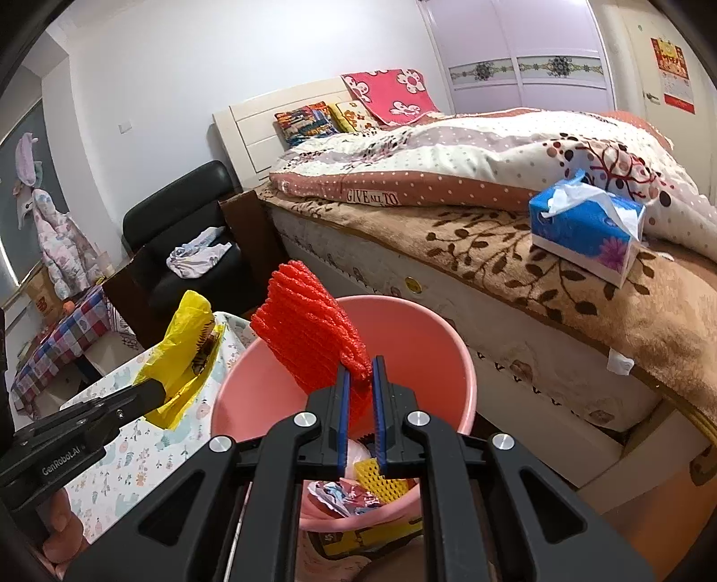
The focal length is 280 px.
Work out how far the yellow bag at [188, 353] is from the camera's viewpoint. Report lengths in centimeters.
The depth is 15.2 cm.

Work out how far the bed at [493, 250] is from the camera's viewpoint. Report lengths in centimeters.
The depth is 33.5 cm.

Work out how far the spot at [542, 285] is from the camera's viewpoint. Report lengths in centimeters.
The depth is 27.0 cm.

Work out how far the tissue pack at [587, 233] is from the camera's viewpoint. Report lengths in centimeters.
The depth is 20.9 cm.

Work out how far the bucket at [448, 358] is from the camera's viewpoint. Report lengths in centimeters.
The depth is 21.7 cm.

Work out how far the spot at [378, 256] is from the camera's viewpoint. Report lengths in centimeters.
The depth is 58.3 cm.

